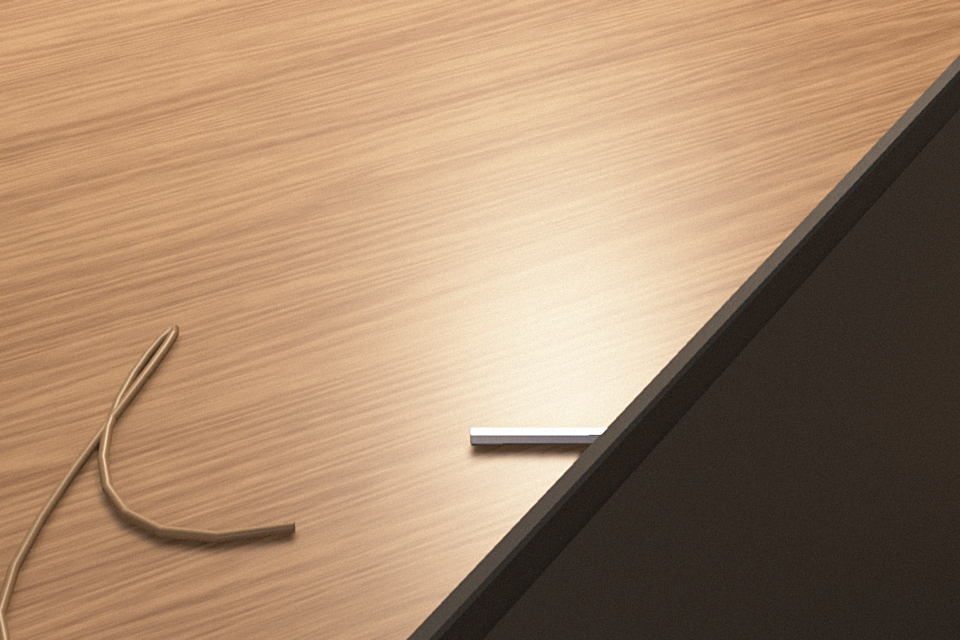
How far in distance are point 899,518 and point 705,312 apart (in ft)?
0.874

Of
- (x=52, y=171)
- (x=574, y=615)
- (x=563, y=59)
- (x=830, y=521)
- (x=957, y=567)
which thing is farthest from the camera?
(x=563, y=59)

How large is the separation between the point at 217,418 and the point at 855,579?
1.067ft

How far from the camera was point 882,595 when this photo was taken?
42.6cm

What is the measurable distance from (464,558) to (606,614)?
242mm

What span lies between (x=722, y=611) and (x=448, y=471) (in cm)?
25.7

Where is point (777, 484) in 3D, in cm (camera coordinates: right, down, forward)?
(7.8, 4.3, 39.2)

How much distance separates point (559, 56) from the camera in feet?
2.961

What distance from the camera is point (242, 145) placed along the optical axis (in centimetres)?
84.1

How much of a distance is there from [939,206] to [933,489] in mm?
87

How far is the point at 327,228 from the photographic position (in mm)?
769

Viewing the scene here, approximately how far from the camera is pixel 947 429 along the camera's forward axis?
18.02 inches

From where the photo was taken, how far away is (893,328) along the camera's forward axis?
0.438 meters

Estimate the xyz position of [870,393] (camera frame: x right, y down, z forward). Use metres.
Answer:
(0.112, 0.021, 0.427)

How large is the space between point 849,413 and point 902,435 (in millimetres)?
30

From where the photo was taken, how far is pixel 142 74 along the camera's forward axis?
916mm

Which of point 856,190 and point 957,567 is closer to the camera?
point 856,190

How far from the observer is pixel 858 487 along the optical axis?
42.0cm

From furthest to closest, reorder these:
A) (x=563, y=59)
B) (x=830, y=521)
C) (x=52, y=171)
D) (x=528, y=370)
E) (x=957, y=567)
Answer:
(x=563, y=59) → (x=52, y=171) → (x=528, y=370) → (x=957, y=567) → (x=830, y=521)

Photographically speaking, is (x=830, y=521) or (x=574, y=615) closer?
(x=574, y=615)

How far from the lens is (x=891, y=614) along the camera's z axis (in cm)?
42.9

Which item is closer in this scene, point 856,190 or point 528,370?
point 856,190

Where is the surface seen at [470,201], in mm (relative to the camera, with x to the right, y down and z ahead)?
(-5, -62, 781)
